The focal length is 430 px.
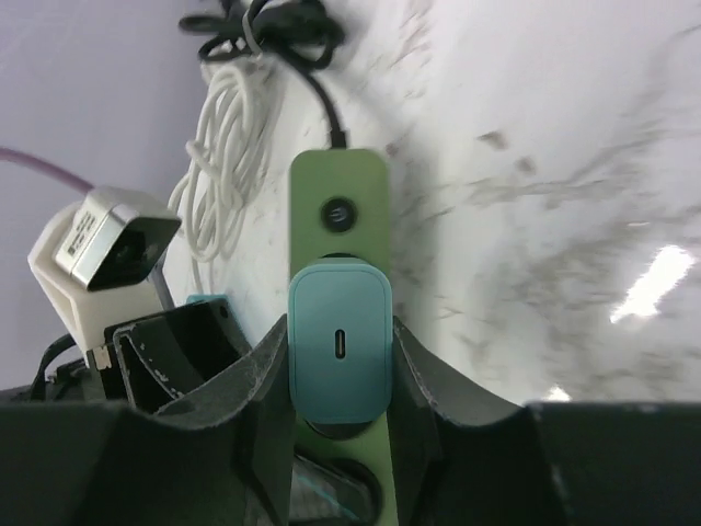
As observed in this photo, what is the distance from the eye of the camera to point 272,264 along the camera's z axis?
1.050 ft

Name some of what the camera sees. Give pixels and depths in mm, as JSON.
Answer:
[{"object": "teal plug", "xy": [337, 342], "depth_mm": 115}, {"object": "strip", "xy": [340, 181], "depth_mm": 187}]

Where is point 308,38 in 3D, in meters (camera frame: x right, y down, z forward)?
(-0.025, -0.138, 0.261)

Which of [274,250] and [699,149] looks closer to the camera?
[699,149]

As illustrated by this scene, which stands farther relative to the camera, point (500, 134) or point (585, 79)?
point (500, 134)

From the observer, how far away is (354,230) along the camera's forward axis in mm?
187

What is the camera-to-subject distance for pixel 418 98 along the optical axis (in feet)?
0.71

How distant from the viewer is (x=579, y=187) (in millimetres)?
153

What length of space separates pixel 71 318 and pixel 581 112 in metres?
0.22

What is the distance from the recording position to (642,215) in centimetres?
13.7

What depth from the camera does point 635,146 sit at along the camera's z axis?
140 millimetres

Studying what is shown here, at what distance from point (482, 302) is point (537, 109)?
0.08 metres

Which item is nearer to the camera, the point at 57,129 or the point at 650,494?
the point at 650,494

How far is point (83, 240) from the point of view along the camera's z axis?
17.9 cm

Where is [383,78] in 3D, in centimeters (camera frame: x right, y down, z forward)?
(2.0, -10.3, 23.7)

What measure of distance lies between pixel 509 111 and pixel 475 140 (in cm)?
1.8

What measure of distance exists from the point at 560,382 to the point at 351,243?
3.84 inches

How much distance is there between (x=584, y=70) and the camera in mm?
154
